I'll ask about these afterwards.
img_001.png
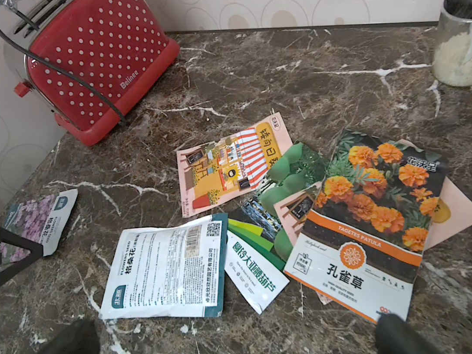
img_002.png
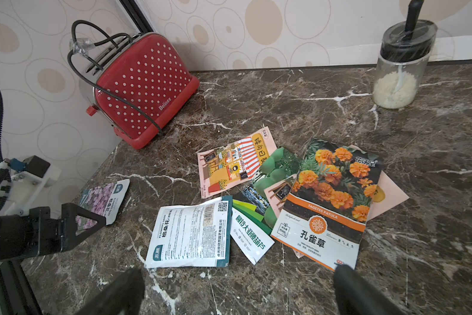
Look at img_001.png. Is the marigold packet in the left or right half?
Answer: Right
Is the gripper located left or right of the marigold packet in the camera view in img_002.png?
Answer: Left
